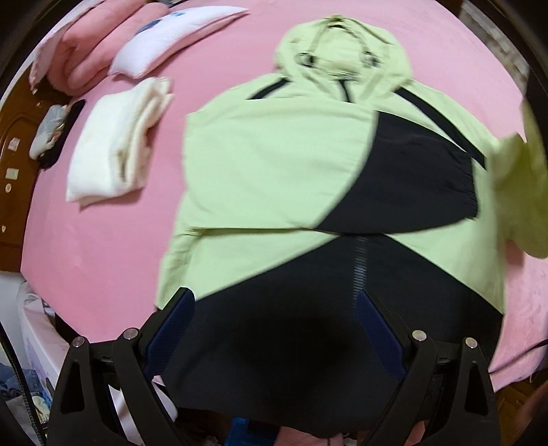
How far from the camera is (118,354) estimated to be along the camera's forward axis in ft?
0.171

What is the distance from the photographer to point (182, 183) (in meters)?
0.300

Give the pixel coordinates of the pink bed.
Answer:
[102,247]

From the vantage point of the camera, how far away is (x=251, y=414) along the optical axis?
203mm

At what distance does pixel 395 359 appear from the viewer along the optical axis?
0.205 ft

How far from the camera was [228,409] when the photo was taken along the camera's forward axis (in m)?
0.209

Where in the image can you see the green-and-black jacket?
(308,178)
